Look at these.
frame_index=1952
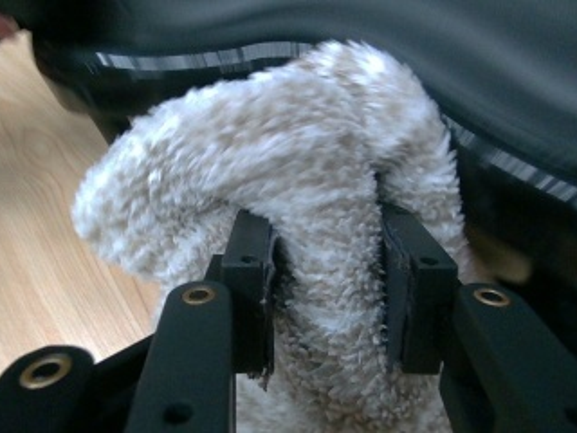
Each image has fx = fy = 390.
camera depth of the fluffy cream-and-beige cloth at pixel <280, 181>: 0.09 m
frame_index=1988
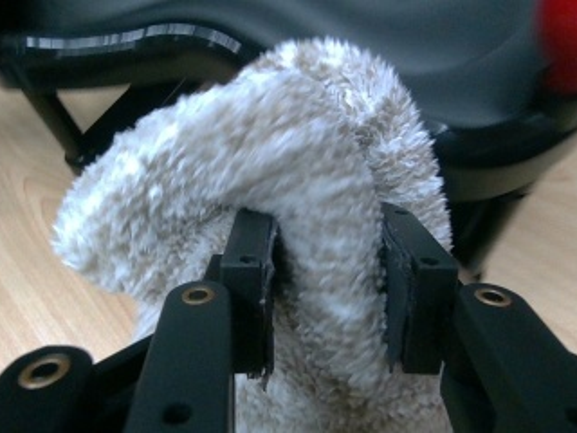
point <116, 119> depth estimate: 0.27 m
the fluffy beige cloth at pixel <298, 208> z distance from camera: 0.09 m
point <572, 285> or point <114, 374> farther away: point <572, 285>
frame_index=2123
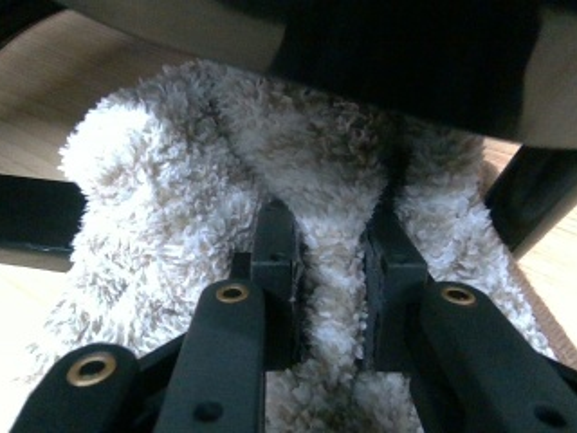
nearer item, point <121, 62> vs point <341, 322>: point <341, 322>
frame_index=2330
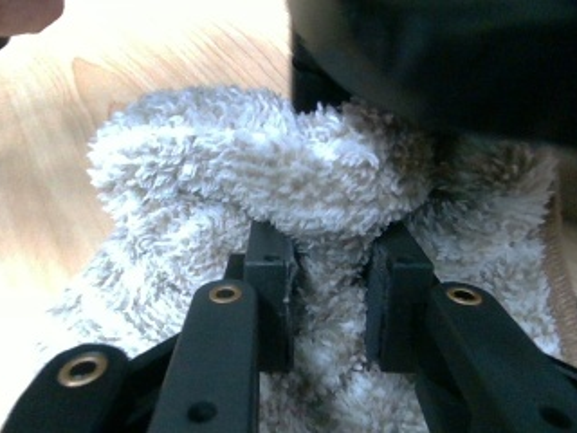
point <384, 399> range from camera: 0.09 m
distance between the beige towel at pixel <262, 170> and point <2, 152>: 0.16 m
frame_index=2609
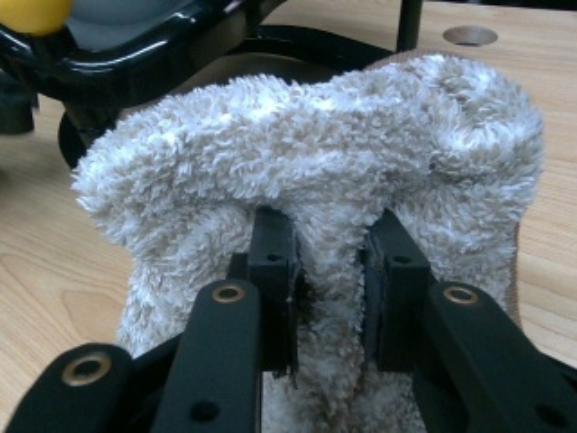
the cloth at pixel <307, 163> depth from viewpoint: 0.09 m
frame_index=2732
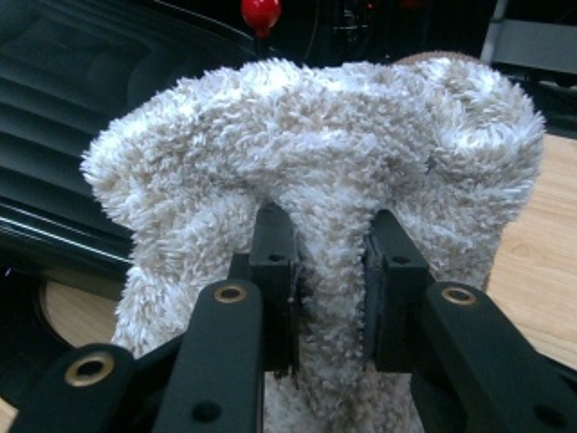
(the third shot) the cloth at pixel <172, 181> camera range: 0.10 m
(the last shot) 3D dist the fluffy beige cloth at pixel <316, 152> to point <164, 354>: 0.06 m
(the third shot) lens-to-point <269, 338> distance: 0.08 m
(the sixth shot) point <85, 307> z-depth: 0.27 m
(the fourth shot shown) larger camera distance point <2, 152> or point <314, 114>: point <2, 152>
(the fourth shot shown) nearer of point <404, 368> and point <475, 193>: point <404, 368>
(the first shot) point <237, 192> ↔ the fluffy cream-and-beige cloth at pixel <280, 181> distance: 0.01 m
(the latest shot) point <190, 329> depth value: 0.06 m
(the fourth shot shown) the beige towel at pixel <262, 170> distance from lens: 0.09 m
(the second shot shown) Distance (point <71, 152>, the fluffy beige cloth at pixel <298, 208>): 0.21 m
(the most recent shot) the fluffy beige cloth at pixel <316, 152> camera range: 0.10 m
